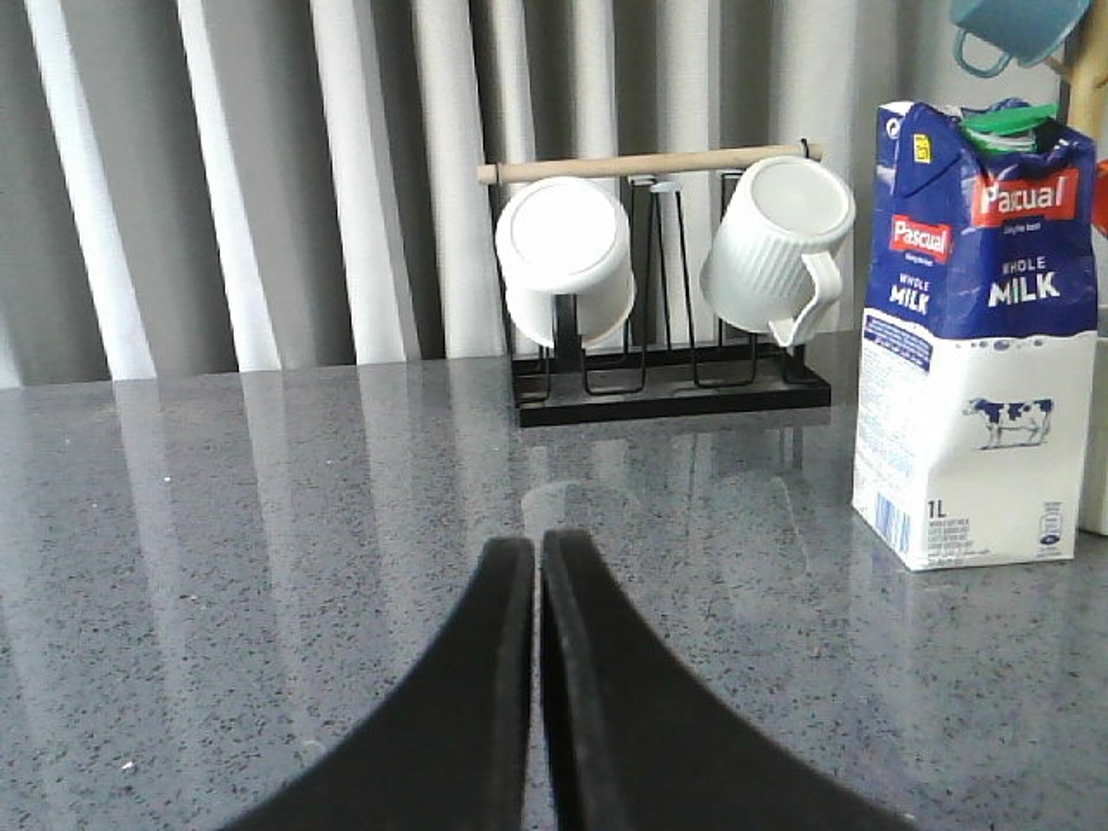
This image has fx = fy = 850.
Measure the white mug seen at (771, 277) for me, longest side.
119 millimetres
